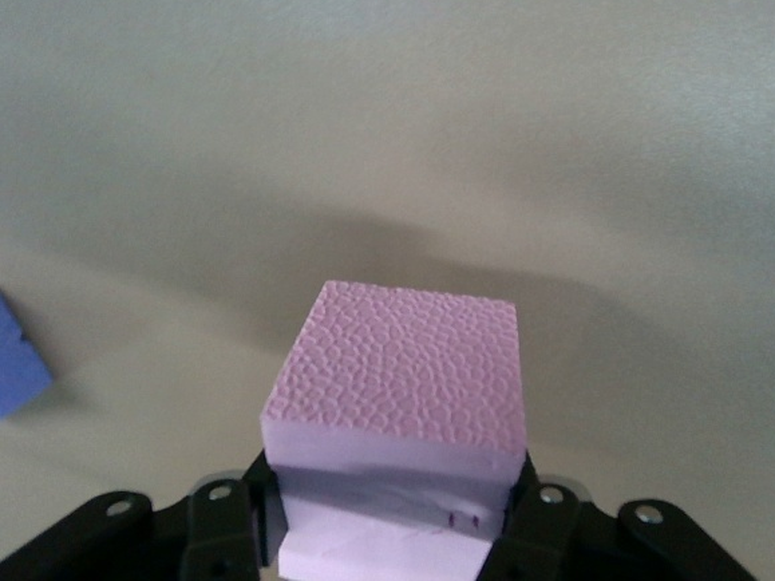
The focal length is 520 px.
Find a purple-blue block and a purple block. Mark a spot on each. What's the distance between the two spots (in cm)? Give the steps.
Purple-blue block: at (24, 376), depth ≈ 26.5 cm
Purple block: at (394, 430), depth ≈ 11.4 cm
Difference in the image plane ≈ 20.3 cm
Depth difference = 26.5 - 11.4 = 15.1 cm
Straight-line distance = √(difference in the image plane² + depth difference²) = √(20.3² + 15.1²) = 25.3 cm
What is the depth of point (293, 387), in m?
0.123
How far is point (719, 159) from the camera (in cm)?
19.7
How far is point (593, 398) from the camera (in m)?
0.242
